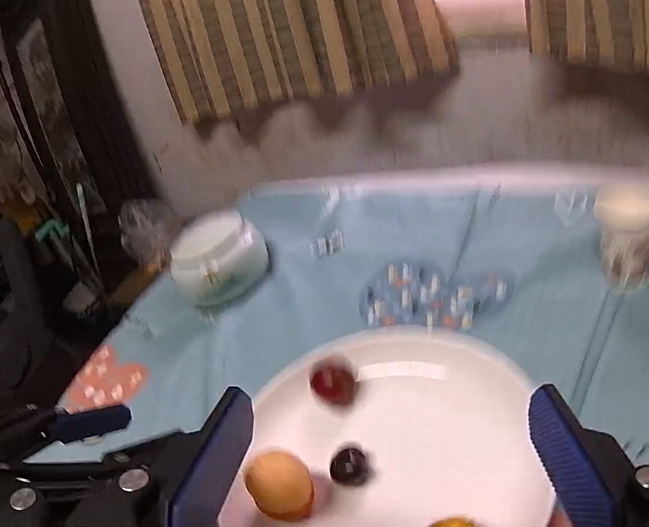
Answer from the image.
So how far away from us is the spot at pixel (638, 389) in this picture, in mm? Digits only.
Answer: 258
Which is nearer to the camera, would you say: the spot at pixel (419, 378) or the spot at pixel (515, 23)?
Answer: spot at pixel (419, 378)
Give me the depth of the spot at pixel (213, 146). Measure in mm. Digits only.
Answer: 1428
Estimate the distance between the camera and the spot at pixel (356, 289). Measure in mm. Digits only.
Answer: 490
